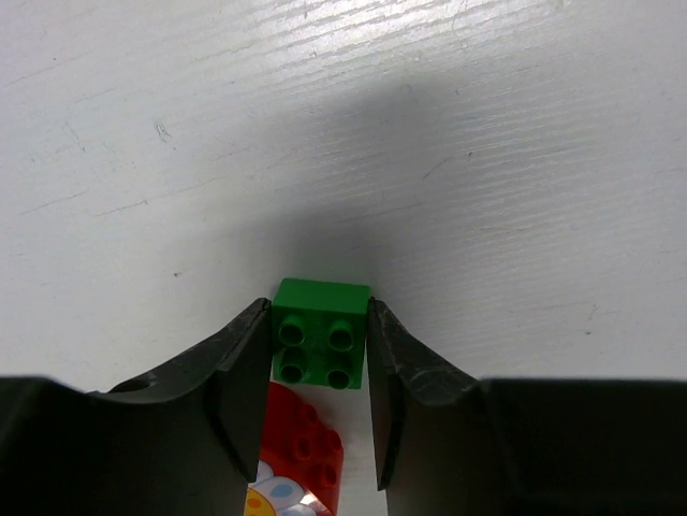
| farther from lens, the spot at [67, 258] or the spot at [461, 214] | spot at [67, 258] |
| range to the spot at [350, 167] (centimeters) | 13.4 |
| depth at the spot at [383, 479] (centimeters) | 9.6 |
